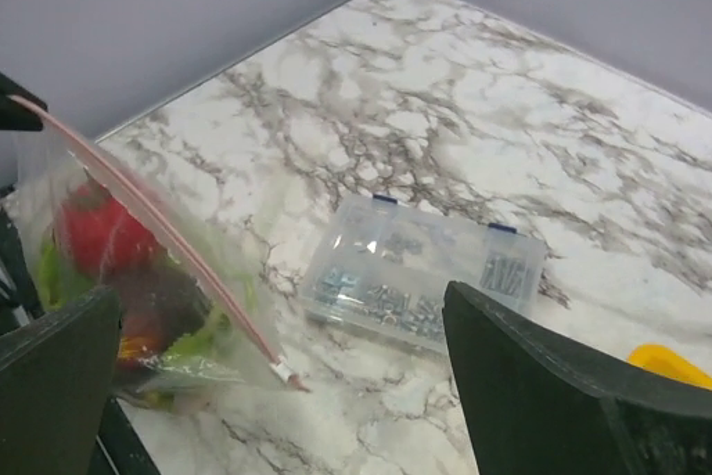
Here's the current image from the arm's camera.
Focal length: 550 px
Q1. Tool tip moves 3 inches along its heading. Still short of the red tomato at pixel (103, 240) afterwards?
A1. yes

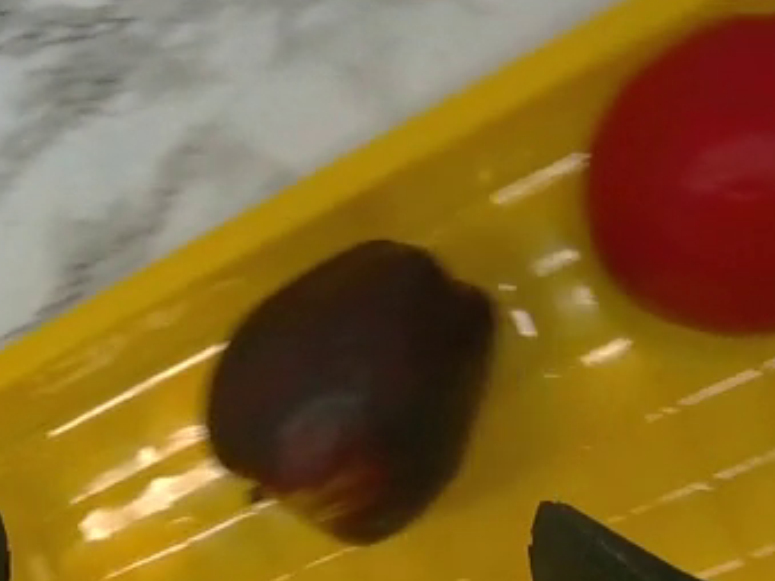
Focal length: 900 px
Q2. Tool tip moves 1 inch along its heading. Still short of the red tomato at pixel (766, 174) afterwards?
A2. yes

